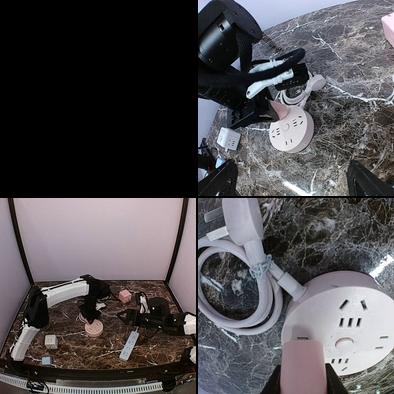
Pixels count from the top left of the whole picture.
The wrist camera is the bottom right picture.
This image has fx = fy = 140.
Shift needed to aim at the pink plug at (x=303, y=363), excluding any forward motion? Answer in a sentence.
Move 0.1 cm left and 2.2 cm up to align with the pink plug at (x=303, y=363).
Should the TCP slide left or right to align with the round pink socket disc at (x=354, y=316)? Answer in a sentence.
That's right.
